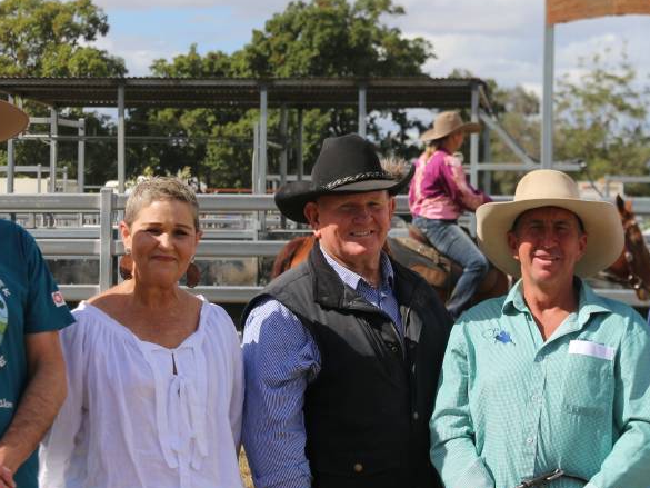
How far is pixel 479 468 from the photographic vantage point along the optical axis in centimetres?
324

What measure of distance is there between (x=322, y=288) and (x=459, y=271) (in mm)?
5275

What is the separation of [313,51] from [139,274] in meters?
34.0

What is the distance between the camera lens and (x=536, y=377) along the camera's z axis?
10.7 feet

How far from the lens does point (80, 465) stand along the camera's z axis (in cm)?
321

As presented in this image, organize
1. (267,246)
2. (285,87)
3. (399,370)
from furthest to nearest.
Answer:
(285,87)
(267,246)
(399,370)

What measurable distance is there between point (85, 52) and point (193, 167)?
4932 millimetres

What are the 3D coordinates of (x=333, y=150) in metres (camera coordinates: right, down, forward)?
(0.03, -0.28, 3.67)

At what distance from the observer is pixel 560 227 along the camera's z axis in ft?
11.5

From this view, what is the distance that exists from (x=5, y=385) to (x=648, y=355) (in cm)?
170

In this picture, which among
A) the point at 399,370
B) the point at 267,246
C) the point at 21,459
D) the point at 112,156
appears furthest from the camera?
the point at 112,156

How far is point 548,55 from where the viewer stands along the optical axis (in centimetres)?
1018

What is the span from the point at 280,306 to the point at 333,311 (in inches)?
6.1

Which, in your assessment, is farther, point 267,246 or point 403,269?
point 267,246

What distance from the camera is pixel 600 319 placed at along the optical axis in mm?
3334

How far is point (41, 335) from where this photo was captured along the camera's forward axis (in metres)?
3.08

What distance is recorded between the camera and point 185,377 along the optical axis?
319 centimetres

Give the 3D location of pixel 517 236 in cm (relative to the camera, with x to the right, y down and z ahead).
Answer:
(58, -2, 362)

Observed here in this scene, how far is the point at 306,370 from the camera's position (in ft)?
11.2

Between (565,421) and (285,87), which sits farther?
(285,87)

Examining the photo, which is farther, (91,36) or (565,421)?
(91,36)

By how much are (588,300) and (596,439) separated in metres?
0.40

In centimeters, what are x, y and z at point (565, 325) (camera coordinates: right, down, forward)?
(66, 22, 332)
